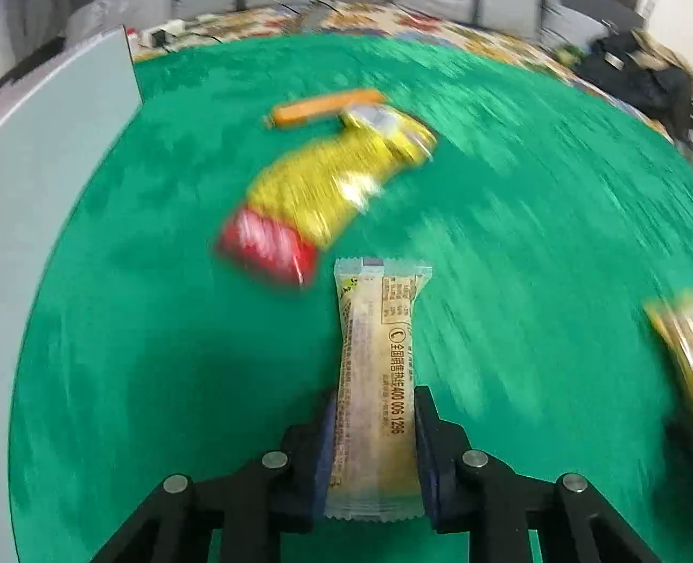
Next: pixel (615, 288) or pixel (398, 481), which is closer to the camera? -> pixel (398, 481)
What's the distance to pixel (386, 287) from the camera position? Use inches. -> 5.0
What is the distance between the camera and pixel (256, 354)? Use inches. -> 5.2
camera to pixel (596, 200) distance pls
Use inches. -> 8.4
Pixel (237, 228) closer than 10 inches to the lens? -> yes
Next, the distance between pixel (398, 481) and pixel (404, 235). Use inches. -> 4.7
What depth does the camera see pixel (404, 235) at? Use inches. -> 6.7
